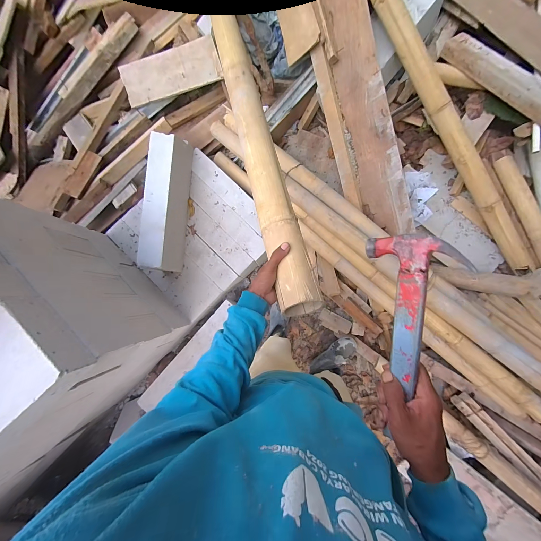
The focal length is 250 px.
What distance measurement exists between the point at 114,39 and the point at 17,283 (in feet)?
4.353

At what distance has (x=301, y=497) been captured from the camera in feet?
0.634

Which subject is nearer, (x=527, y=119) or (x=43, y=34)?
(x=527, y=119)

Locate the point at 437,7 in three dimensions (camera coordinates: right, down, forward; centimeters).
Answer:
(70.3, -110.8, 105.7)

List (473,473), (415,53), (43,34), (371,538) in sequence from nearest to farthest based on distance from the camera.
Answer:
(371,538), (415,53), (473,473), (43,34)

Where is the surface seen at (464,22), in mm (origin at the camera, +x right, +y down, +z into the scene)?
(811, -1037, 1049)

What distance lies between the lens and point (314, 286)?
18.90 inches

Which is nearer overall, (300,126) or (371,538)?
(371,538)

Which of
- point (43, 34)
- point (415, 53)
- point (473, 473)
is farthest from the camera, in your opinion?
point (43, 34)

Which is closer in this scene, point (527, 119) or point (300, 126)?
point (527, 119)

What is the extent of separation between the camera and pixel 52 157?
4.271 feet

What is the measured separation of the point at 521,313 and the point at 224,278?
1.286m

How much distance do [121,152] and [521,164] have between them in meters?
1.835

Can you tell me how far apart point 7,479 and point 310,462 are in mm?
972

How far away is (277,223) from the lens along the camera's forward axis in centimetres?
52.8

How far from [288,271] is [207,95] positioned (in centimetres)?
127.6

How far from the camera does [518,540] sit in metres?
0.995

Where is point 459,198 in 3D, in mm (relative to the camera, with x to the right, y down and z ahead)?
(903, -343, 1197)

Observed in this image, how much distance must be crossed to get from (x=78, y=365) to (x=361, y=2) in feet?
4.813

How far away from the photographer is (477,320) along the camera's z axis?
92.8 centimetres

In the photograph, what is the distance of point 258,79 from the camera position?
1.188 m

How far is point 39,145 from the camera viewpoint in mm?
1263

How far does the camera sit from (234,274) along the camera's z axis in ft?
3.762
